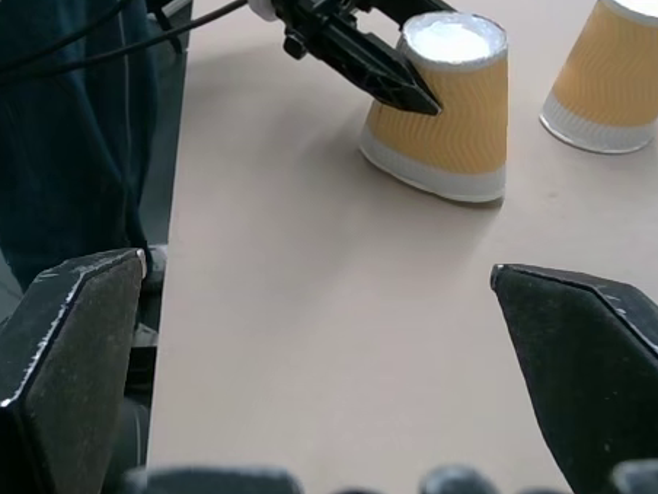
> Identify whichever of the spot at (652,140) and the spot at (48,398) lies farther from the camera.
the spot at (652,140)
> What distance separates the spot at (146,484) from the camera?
5.0 centimeters
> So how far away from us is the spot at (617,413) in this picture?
7.3 centimeters
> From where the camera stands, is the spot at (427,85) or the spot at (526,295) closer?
the spot at (526,295)
